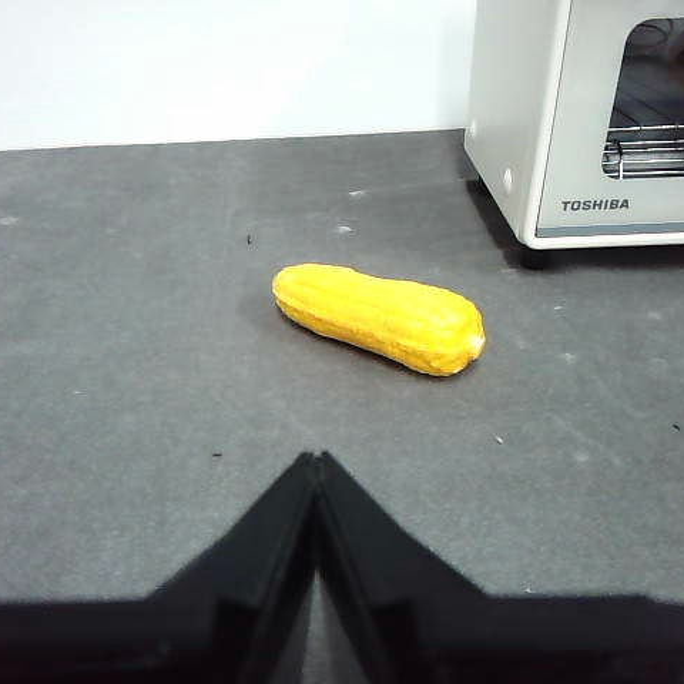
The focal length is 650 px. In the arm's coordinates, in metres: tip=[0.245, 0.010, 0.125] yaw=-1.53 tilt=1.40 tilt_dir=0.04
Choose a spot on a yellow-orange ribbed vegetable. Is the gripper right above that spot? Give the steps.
Yellow-orange ribbed vegetable: at (425, 327)
Going straight down, the gripper lands: below the image
Gap right in the image ≈ 0.054 m
Gap up in the image ≈ 0.194 m
Image right, in the arm's axes = (cos(yaw), sin(yaw)) = (cos(-1.53), sin(-1.53)) = (0.041, -0.999)
Image up, in the arm's axes = (-sin(yaw), cos(yaw)) = (0.999, 0.041)
Move = gap right · image right + gap up · image up = 0.054 · (0.041, -0.999) + 0.194 · (0.999, 0.041) = (0.196, -0.046) m
Goal = tip + move = (0.245, 0.010) + (0.196, -0.046) = (0.441, -0.036) m
Length of the move = √(0.196² + (-0.046)²) = 0.201 m
Lined up (within 0.02 m)? 0.201 ≥ 0.02, so no
